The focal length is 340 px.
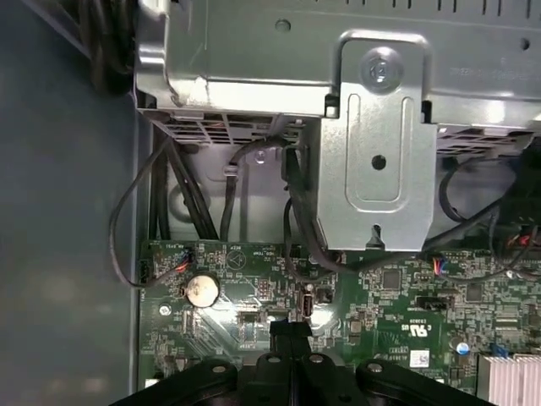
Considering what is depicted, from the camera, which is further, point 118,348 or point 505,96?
point 118,348

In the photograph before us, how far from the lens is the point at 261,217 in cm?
23.1

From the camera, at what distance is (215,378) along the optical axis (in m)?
0.103

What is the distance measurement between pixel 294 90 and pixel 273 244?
0.360 ft

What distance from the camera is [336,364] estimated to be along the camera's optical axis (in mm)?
111

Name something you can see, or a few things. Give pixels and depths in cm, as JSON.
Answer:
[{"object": "motherboard", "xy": [397, 296], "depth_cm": 22.4}, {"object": "coin cell battery", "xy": [201, 290], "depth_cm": 21.0}, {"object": "bare metal bracket", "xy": [376, 144], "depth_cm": 13.6}]

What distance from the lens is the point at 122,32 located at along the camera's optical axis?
11.6 centimetres

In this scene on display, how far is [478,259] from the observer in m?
0.226

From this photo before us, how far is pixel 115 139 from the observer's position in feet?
0.571

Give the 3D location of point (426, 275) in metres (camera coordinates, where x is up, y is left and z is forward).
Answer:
(-0.046, -0.106, 0.225)

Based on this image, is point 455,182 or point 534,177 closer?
point 534,177

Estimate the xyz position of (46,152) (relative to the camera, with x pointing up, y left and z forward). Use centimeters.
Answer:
(1.9, 7.8, 11.6)

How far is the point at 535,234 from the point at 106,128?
26.3 centimetres

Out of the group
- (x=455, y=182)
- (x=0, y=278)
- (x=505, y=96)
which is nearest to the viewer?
(x=0, y=278)

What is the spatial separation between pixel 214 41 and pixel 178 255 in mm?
132

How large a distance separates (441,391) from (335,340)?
13.2 cm

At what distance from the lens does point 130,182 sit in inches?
7.81

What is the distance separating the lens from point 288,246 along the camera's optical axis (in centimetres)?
21.7
